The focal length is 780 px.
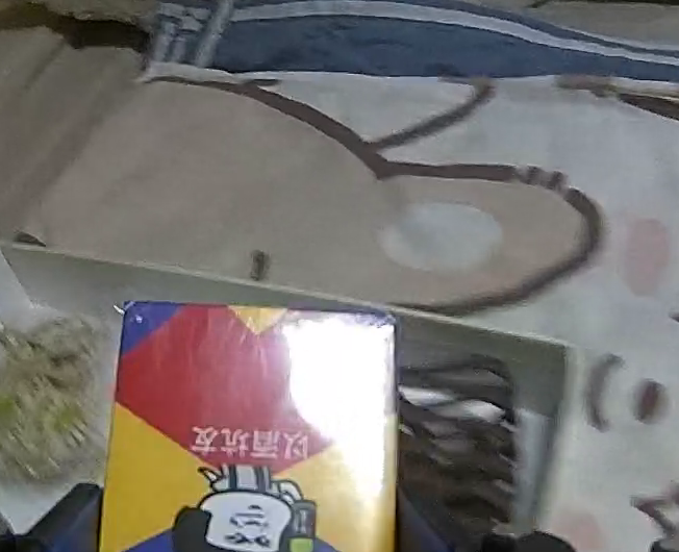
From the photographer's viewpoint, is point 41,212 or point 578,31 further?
point 578,31

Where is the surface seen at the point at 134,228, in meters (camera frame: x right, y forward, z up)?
(-0.127, 0.472, 0.030)

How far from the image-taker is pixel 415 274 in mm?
419

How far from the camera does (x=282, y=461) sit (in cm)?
13.5

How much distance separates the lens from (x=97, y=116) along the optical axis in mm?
616

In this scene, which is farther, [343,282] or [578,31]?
[578,31]

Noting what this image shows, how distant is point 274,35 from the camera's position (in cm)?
55.9

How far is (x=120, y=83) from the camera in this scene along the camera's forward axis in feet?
2.102

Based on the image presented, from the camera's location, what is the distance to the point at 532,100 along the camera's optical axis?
1.540 feet

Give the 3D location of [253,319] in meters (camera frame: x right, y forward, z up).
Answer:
(-0.016, 0.148, -0.008)

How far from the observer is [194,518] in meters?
0.130

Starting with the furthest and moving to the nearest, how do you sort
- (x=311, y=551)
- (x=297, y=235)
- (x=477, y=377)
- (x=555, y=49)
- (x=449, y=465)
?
(x=555, y=49)
(x=297, y=235)
(x=477, y=377)
(x=449, y=465)
(x=311, y=551)

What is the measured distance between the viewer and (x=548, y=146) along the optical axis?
0.445 metres

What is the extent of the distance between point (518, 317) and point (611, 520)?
0.394 ft

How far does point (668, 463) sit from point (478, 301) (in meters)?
0.132

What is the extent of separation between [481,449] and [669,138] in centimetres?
23.8

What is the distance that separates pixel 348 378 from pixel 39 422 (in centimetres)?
25.1

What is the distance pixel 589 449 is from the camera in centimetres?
32.7

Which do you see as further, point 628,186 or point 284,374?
point 628,186

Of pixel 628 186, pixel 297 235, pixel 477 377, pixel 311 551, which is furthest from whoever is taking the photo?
pixel 297 235

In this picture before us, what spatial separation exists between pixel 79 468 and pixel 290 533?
24.5 centimetres

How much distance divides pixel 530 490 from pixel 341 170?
0.786 feet

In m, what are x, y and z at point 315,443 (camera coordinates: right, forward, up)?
(-0.004, 0.137, -0.030)
